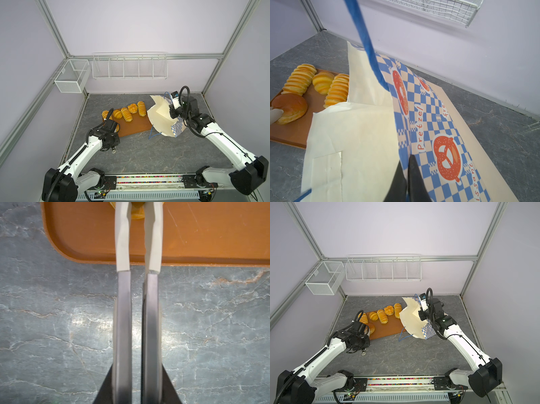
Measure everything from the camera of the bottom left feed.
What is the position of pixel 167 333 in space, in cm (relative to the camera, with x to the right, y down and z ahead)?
(4.8, 4.1, 19.1)

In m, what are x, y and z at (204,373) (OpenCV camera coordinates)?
(0.116, 0.110, 0.222)

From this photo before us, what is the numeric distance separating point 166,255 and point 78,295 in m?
0.12

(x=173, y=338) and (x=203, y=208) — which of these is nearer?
(x=203, y=208)

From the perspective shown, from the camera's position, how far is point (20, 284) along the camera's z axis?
5.65 inches

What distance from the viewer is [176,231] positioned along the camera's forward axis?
151 mm

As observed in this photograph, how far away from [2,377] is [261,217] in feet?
1.27

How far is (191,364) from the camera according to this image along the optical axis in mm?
213

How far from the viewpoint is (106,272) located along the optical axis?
155mm

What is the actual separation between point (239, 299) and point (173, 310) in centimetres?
10.4

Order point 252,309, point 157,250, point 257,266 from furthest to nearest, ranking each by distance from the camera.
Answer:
point 252,309 > point 257,266 > point 157,250

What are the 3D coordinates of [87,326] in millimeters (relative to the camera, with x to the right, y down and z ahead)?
(-62, 28, 169)

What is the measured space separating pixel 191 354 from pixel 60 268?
0.22 meters

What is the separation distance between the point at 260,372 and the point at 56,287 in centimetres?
36.4

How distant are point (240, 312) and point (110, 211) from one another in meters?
0.23

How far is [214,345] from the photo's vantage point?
8.29 inches

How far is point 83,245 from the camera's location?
0.460 ft

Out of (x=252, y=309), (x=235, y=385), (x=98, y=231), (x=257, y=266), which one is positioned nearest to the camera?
(x=98, y=231)

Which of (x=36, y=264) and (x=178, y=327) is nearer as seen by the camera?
(x=36, y=264)

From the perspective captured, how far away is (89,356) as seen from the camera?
180mm

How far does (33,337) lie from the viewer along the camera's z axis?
16.1 cm

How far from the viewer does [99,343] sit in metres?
0.18

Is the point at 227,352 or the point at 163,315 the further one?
the point at 227,352
